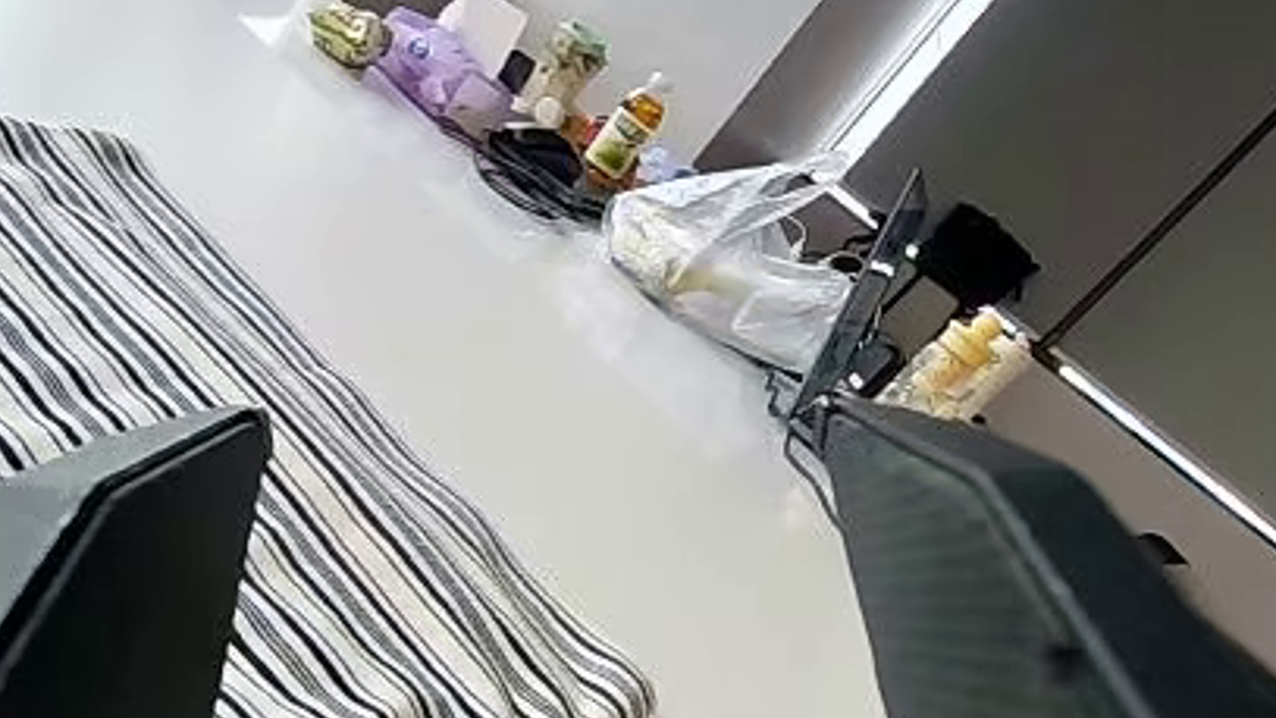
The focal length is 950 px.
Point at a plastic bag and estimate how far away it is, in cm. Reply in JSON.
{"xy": [703, 242], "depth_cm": 92.2}
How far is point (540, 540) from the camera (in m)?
0.38
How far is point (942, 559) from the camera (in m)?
0.08
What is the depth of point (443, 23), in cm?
97.3
